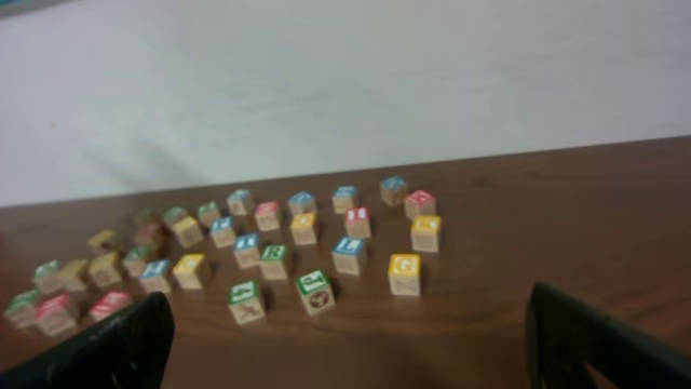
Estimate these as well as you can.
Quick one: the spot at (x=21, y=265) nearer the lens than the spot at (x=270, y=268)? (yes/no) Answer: no
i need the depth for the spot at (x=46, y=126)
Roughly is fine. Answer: 69 cm
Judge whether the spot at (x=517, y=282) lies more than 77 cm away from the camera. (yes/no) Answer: no
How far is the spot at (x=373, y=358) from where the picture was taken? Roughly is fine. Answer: 31 cm
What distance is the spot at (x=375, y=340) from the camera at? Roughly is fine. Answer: 32 cm
